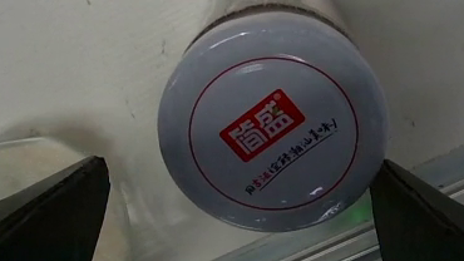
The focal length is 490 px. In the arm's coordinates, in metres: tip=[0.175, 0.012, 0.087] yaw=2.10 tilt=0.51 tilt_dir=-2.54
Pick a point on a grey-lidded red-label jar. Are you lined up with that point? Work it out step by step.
Grey-lidded red-label jar: pixel (275, 113)
Going straight down, the gripper lands at: (239, 170)
Offset right in the picture: about 0.011 m
Offset up in the picture: about 0.025 m
Picture right, in the arm's axes = (cos(yaw), sin(yaw)) = (cos(2.10), sin(2.10)) = (-0.505, 0.863)
Picture up, in the arm's axes = (-sin(yaw), cos(yaw)) = (-0.863, -0.505)
Move = offset right * picture right + offset up * picture up = 0.011 * (-0.505, 0.863) + 0.025 * (-0.863, -0.505) = (-0.027, -0.003) m
Goal = tip + move = (0.175, 0.012) + (-0.027, -0.003) = (0.148, 0.009) m
Length of the move = sqrt((-0.027)^2 + (-0.003)^2) = 0.027 m
Lined up (within 0.02 m)? 0.027 >= 0.02, so no
